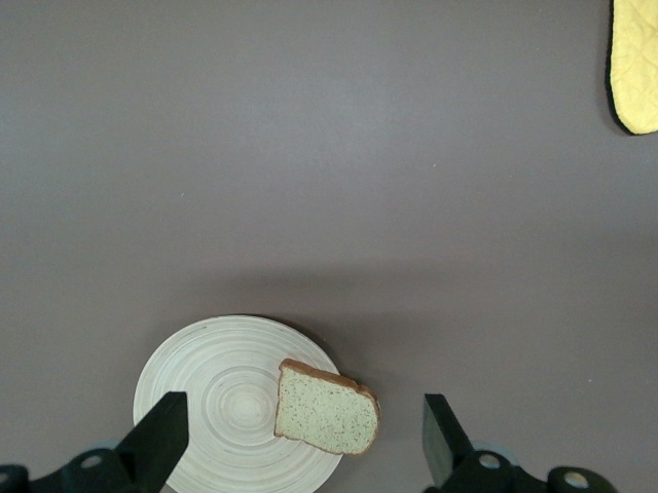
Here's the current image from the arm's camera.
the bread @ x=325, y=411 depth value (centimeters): 52.7
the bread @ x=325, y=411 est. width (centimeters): 13.7
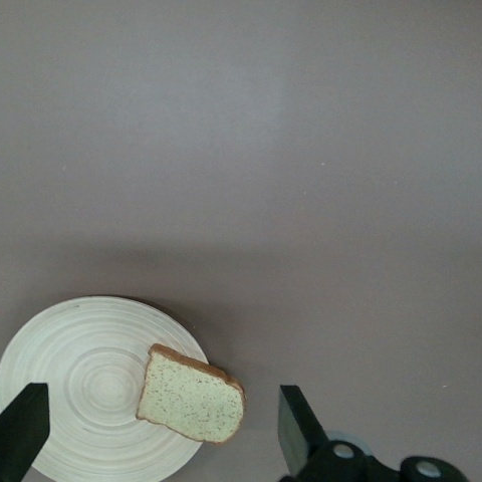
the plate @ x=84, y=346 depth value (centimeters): 54.2
